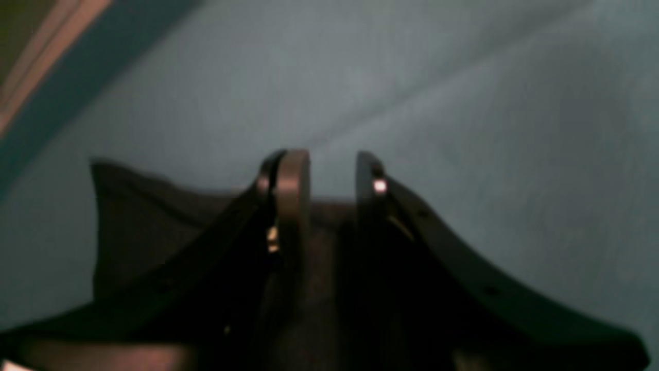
Input: Find the distance between the point at (x=598, y=73) and the camera. Use inches. Round it.
Output: 5 inches.
Input: Need depth of the point at (x=520, y=31) from the camera. Use inches. Round it.
Output: 5 inches.
Input: please estimate depth for the point at (x=606, y=182)
Use inches. Round it.
Output: 4 inches.
Input: Judging from the image, how far is the point at (x=520, y=31) from the point at (x=647, y=310) in inches? Round it.
Output: 5 inches.
Input: Using depth, how far is the point at (x=598, y=73) from the point at (x=606, y=182) in inches? Round it.
Output: 2 inches.
Input: What depth would a depth sensor at the camera report for the point at (x=620, y=141) in inches? Round it.
Output: 4 inches.
